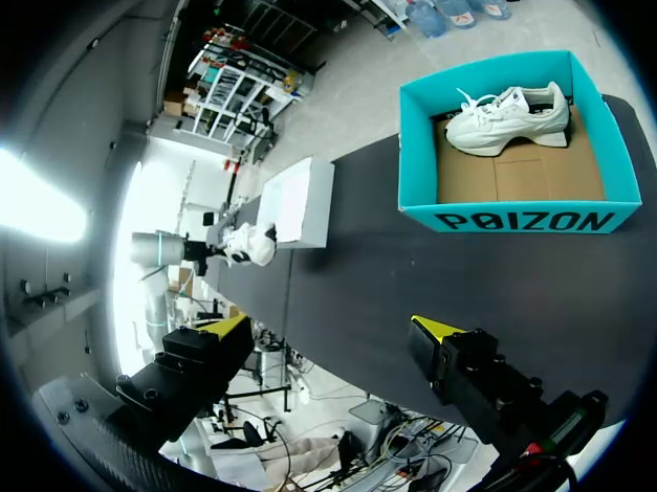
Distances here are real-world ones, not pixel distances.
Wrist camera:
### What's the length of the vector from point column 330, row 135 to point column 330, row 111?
roughly 40.0 centimeters

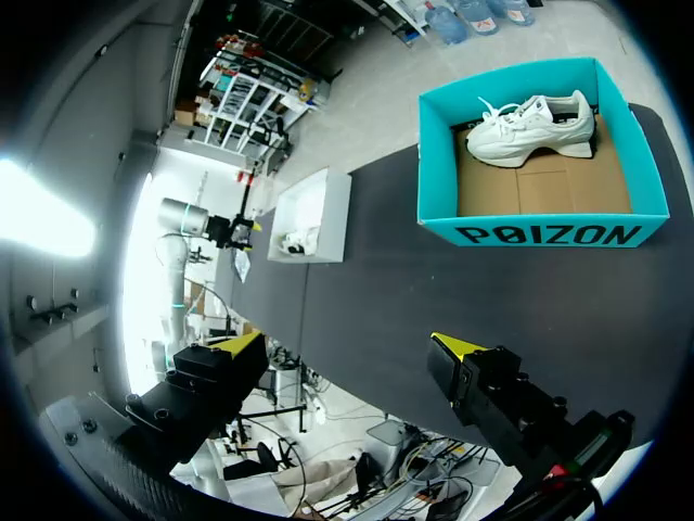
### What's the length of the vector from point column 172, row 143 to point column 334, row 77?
roughly 360.4 centimeters

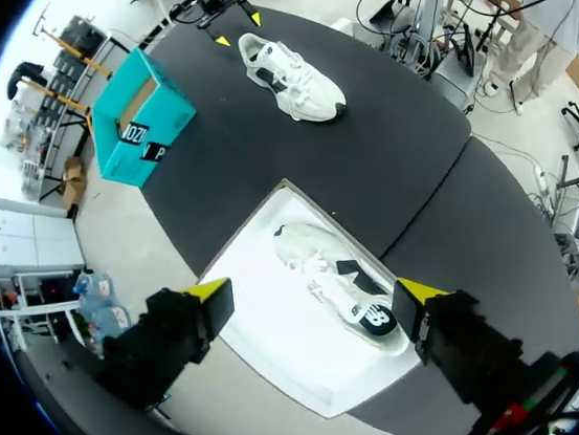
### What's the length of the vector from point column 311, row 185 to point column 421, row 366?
roughly 47.4 centimeters

